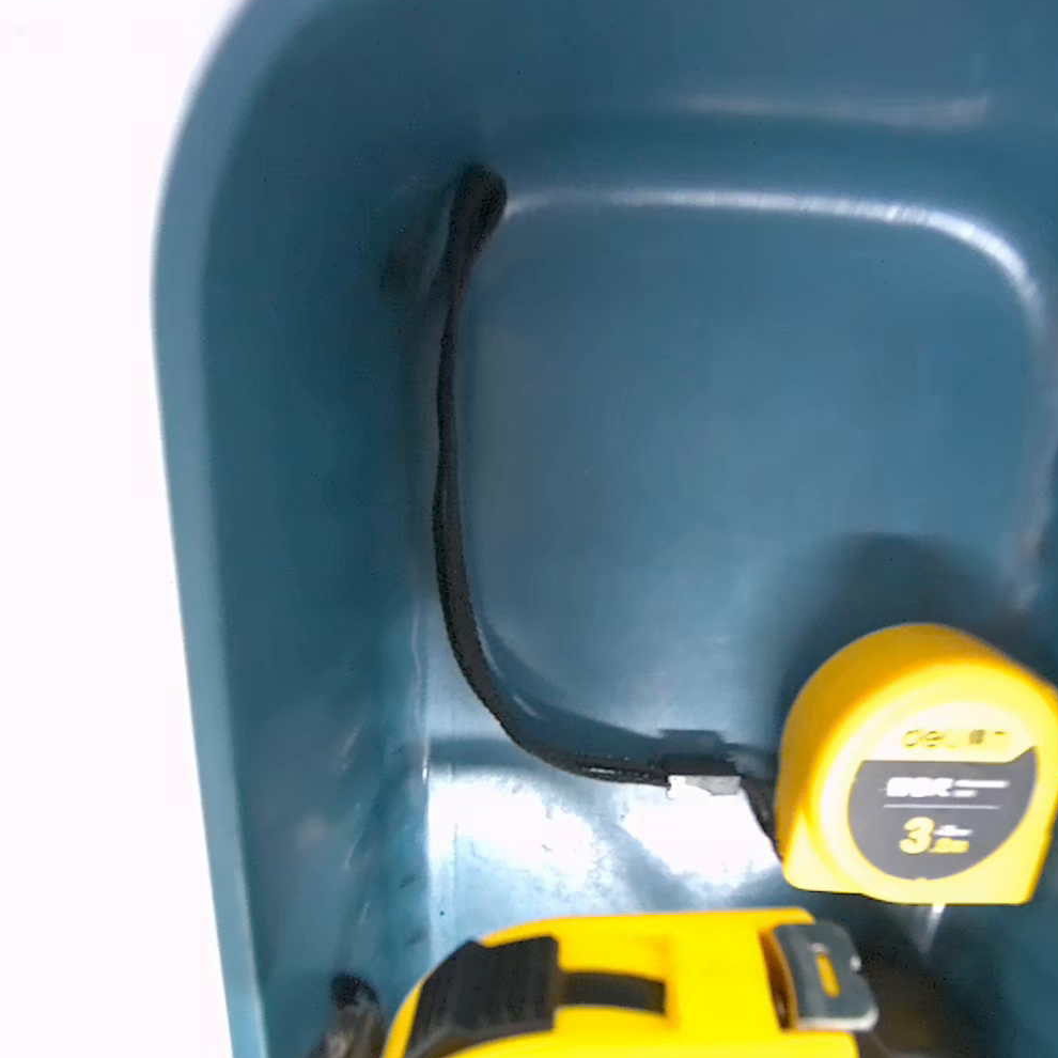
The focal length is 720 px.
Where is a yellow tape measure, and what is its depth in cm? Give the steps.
Location: (922, 771)
Endpoints: (901, 902), (946, 627)
Size in the image = √((946 − 901)² + (902 − 627)²) = 279 px
Actual size ≈ 5.3 cm
Distance from the camera = focal length × actual size ÷ size in the image = 720 × 5.3 ÷ 279 = 13.7 cm
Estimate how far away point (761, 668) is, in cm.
16.1
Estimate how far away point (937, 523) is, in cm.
15.6
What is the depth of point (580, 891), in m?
0.174
